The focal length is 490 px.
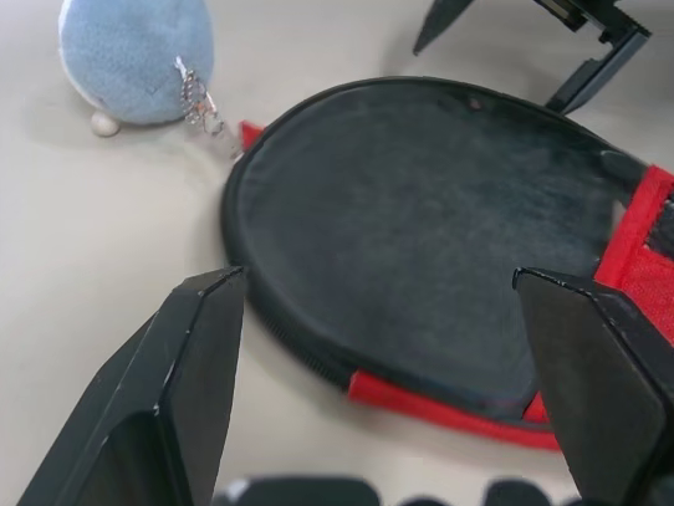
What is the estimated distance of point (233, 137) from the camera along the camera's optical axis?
24.6 cm

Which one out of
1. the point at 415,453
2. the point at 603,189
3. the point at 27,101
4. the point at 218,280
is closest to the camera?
the point at 218,280

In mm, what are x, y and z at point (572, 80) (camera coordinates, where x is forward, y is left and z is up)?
(249, -123, 90)

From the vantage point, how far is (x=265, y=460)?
0.141 meters

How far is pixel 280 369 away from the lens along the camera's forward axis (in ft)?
0.529

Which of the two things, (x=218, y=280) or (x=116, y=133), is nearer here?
(x=218, y=280)

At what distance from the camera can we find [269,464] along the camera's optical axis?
0.141 m

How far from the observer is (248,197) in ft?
0.661

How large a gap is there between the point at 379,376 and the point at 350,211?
2.85 inches

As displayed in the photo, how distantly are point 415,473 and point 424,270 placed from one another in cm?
7.1

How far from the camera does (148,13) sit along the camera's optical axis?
0.222 metres

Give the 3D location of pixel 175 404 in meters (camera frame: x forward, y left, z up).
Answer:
(0.064, 0.021, -0.020)

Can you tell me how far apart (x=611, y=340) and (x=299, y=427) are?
10.1 centimetres

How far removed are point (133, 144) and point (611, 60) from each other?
241 millimetres

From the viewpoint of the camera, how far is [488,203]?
0.670ft

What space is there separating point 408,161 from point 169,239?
0.108m

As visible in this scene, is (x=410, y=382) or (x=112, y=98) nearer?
(x=410, y=382)

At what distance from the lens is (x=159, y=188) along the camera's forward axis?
0.222 metres

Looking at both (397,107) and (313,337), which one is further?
(397,107)

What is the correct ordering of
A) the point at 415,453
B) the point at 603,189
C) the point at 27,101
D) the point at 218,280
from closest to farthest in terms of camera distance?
the point at 218,280 < the point at 415,453 < the point at 603,189 < the point at 27,101

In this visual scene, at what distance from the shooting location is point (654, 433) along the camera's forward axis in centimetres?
6.1

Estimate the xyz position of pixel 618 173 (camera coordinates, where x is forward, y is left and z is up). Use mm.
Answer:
(213, -125, 35)
